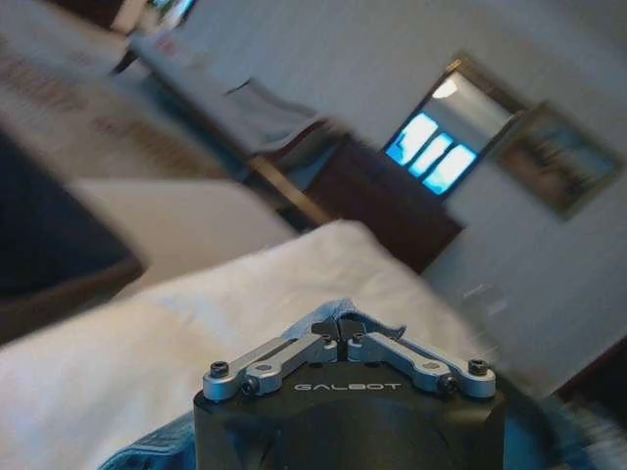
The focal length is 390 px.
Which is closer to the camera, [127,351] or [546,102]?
[127,351]

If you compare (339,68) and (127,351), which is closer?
(127,351)

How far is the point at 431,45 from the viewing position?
124.98 inches

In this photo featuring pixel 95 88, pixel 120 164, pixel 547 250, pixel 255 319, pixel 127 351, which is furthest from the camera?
pixel 547 250

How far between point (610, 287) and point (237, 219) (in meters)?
3.175

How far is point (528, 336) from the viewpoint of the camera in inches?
129.06

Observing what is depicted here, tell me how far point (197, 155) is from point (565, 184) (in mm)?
2903

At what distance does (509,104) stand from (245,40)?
94.82 inches

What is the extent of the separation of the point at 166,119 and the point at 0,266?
291.8 centimetres

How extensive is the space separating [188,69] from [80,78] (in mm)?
895

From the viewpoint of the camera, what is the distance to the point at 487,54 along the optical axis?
307.3 cm

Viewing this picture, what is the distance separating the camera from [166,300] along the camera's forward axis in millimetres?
509

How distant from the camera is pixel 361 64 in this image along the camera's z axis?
335.3 cm

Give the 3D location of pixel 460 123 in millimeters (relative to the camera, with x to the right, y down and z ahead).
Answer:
(1203, -959, 3174)

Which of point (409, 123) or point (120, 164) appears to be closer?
point (120, 164)

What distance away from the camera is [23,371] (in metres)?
0.312

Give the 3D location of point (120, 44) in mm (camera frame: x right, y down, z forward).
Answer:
(-2051, -2054, 4022)

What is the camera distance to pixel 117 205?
96.1cm

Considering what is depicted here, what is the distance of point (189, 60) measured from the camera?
3349mm

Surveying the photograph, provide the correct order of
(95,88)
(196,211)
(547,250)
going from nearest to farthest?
(196,211), (95,88), (547,250)

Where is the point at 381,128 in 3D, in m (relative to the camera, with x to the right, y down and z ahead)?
(0.582, -0.975, 3.380)

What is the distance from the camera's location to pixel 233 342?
0.544 m

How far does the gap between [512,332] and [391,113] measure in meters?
2.167
